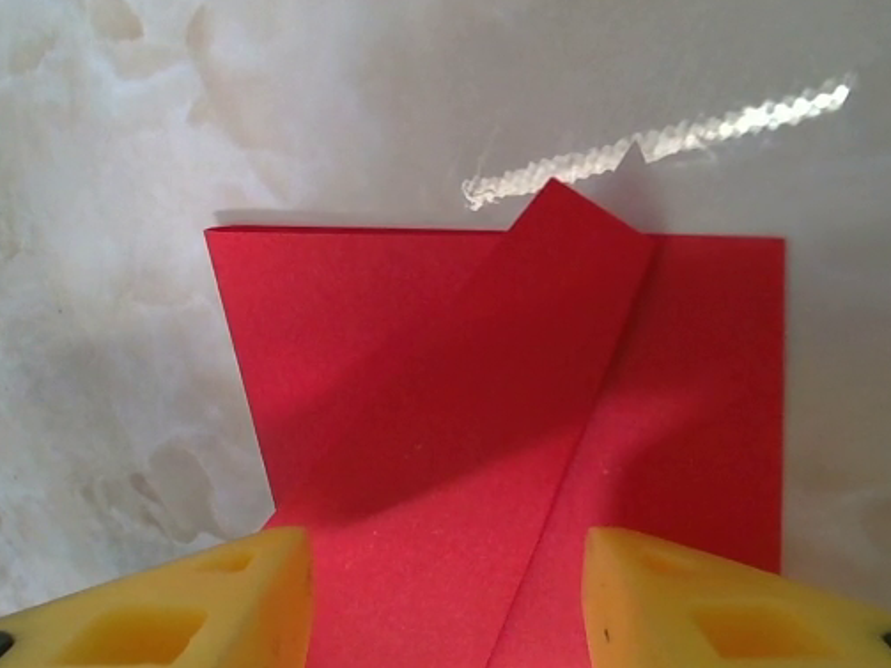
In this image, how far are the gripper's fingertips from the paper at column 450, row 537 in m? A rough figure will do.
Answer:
0.02 metres
